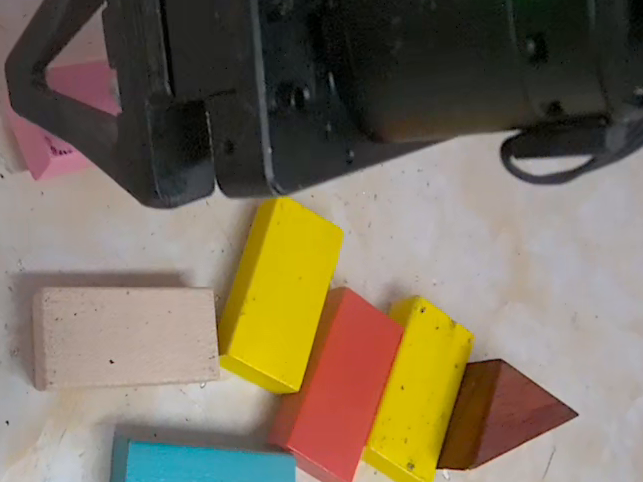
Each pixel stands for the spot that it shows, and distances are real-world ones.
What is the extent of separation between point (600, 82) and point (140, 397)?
0.149 metres

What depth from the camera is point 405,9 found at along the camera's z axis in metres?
0.140

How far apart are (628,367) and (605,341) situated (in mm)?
18

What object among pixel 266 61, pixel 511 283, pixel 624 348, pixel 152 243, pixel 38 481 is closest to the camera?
pixel 266 61

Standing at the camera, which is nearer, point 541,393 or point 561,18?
point 561,18

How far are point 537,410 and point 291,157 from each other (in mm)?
179

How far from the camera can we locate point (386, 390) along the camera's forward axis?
25.7 centimetres

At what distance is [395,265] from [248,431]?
0.095 m

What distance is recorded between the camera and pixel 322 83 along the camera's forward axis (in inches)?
5.78

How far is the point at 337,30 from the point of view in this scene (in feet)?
0.483

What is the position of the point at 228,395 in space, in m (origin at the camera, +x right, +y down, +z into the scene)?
(-0.033, 0.051, 0.233)

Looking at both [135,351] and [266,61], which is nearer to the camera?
[266,61]

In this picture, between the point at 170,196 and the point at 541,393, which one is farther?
the point at 541,393

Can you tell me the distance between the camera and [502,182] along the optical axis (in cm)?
34.3

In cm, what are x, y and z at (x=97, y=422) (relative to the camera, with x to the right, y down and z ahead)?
(-7.1, 5.4, 20.2)

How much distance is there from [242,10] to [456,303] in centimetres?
20.4

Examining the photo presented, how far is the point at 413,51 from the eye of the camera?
0.142m

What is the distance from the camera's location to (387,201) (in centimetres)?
30.0

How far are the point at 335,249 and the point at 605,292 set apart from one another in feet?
0.539

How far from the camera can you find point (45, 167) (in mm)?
200

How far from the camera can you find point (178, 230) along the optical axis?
237 mm

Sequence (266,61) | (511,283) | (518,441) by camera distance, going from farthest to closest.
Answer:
(511,283) > (518,441) > (266,61)

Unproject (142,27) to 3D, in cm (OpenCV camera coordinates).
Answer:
(-3.6, -4.0, 13.6)
